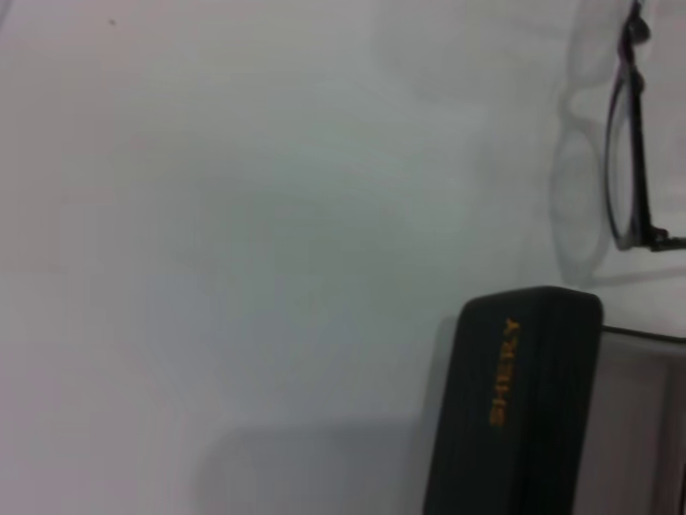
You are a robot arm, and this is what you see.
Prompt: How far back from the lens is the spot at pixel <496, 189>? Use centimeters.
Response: roughly 23.4 centimeters

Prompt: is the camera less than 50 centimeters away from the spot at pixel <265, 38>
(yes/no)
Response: yes

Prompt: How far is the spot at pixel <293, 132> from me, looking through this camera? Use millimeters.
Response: roughly 260 millimeters

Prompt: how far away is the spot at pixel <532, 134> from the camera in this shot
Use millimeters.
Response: roughly 236 millimeters

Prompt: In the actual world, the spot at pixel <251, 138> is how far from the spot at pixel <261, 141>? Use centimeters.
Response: roughly 0.4 centimeters

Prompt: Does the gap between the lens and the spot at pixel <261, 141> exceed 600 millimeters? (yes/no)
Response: no

